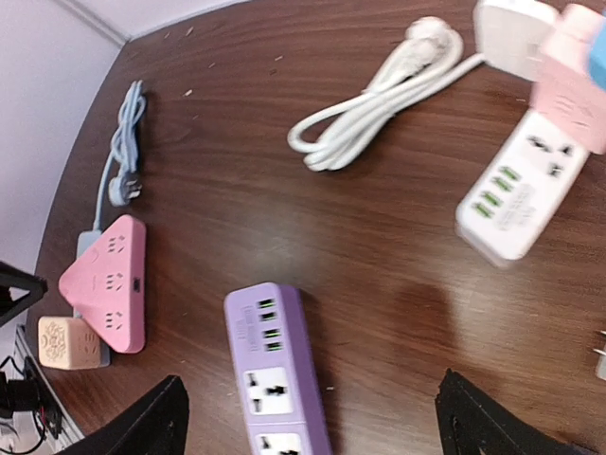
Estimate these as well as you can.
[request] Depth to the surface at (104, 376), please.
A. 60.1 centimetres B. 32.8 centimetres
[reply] B.
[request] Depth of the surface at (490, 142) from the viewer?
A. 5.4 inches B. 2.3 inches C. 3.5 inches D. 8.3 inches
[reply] D.
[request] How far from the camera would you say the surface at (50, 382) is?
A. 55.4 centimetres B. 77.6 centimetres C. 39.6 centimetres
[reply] C.
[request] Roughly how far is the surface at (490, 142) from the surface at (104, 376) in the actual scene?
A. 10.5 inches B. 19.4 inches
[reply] B.
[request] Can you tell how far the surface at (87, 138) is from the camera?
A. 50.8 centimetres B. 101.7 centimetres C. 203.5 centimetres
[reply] A.
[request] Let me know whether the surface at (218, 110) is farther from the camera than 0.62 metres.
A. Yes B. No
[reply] B.
